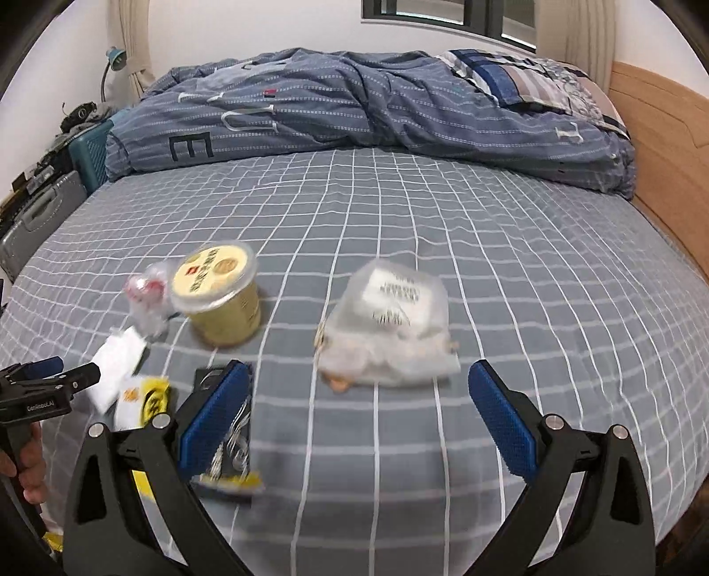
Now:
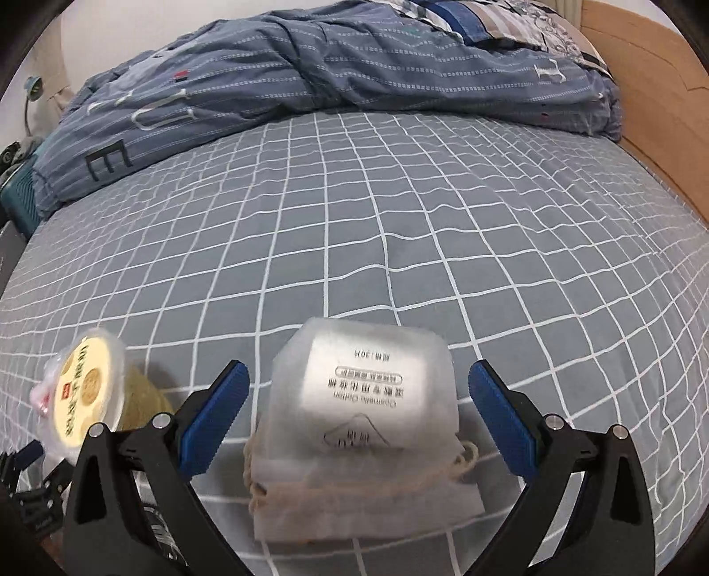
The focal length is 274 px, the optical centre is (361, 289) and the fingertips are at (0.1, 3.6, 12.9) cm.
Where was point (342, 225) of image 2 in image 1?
[390, 229]
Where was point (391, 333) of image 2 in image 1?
[417, 274]
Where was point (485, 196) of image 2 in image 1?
[491, 226]
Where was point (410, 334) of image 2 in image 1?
[426, 275]
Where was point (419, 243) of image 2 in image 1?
[439, 247]
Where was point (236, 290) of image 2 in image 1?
[317, 251]
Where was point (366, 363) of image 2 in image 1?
[401, 282]
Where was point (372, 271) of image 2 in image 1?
[407, 255]
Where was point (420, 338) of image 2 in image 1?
[431, 277]
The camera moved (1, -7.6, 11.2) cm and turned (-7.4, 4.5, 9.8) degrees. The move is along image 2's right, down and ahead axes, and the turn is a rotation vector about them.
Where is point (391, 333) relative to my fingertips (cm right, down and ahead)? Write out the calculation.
Match in image 1: (417, 274)
Lens distortion: small
With the camera's turn undone = (417, 274) rotated by (7.4, -4.5, -9.8) degrees = (389, 231)
Parallax in y = 231 - 333 = -102 px
Pixels from centre = 231 - 289 = -58 px
Depth = (focal length · move down - pixels from centre · move ahead) / parallax = (274 · (-7.6) - (-58) · 11.2) / (-102) = (-2082.4 - (-649.6)) / (-102) = -1432.8 / (-102) = 14.0 cm
Right of the camera = (x - centre x) · depth / focal length = (391 - 361) · 14.0 / 274 = 1.5 cm
Down from the camera = (y - centre y) · depth / focal length = (333 - 289) · 14.0 / 274 = 2.2 cm
Offset = (right, down, depth) - fingertips = (1.5, 2.2, 14.0) - (0.1, 3.6, 12.9) = (1.4, -1.4, 1.1) cm
Would the fingertips close on that exact spot? maybe
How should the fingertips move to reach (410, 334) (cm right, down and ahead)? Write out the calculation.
Match in image 1: (426, 275)
Lens distortion: small
With the camera's turn undone = (426, 275) rotated by (7.4, -4.5, -9.8) degrees = (398, 231)
Parallax in y = 231 - 334 = -103 px
Pixels from centre = 231 - 289 = -58 px
Depth = (focal length · move down - pixels from centre · move ahead) / parallax = (274 · (-7.6) - (-58) · 11.2) / (-103) = (-2082.4 - (-649.6)) / (-103) = -1432.8 / (-103) = 13.9 cm
Right of the camera = (x - centre x) · depth / focal length = (410 - 361) · 13.9 / 274 = 2.5 cm
Down from the camera = (y - centre y) · depth / focal length = (334 - 289) · 13.9 / 274 = 2.3 cm
Offset = (right, down, depth) - fingertips = (2.5, 2.3, 13.9) - (0.1, 3.6, 12.9) = (2.4, -1.3, 1.0) cm
Would the fingertips close on that exact spot? maybe
